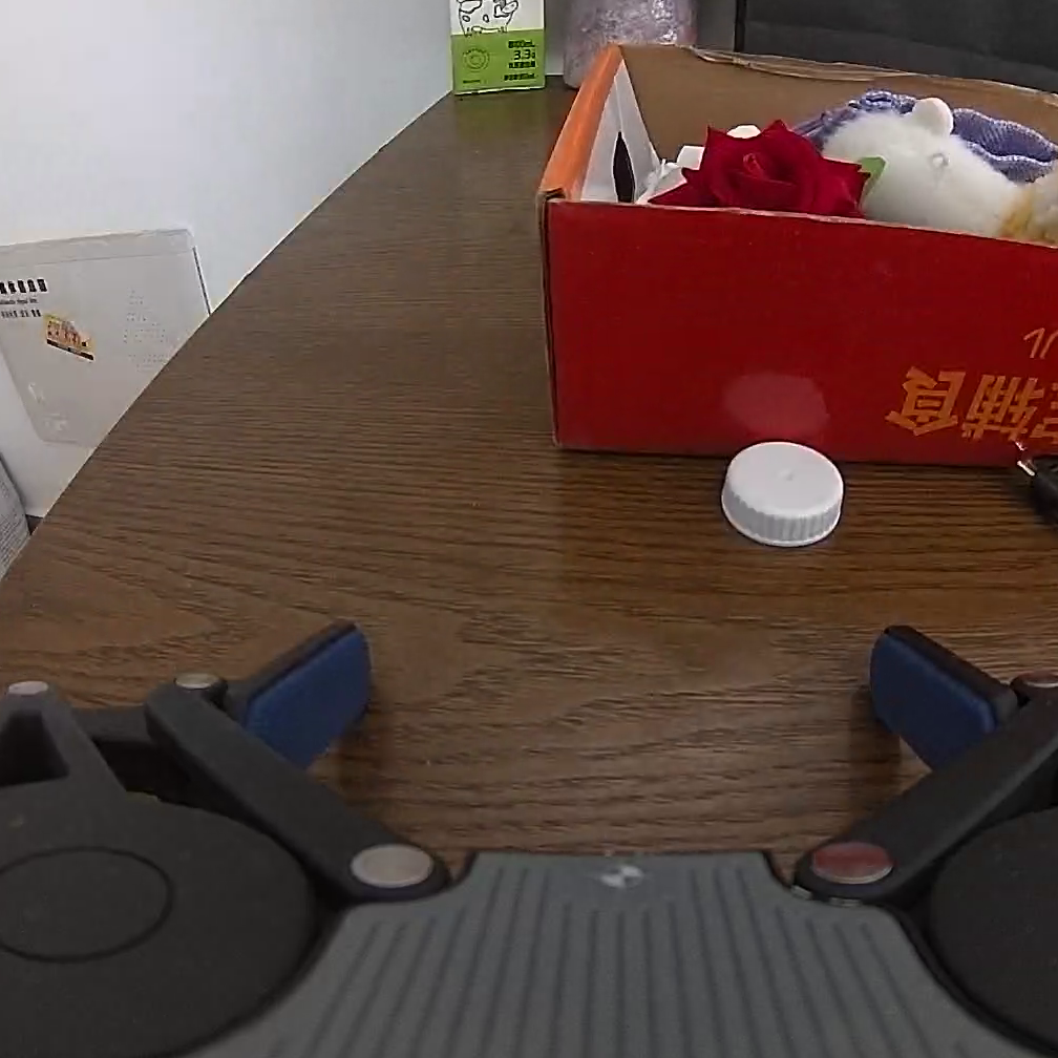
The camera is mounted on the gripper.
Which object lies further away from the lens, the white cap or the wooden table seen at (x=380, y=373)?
wooden table

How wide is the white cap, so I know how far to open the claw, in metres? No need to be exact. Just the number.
0.03

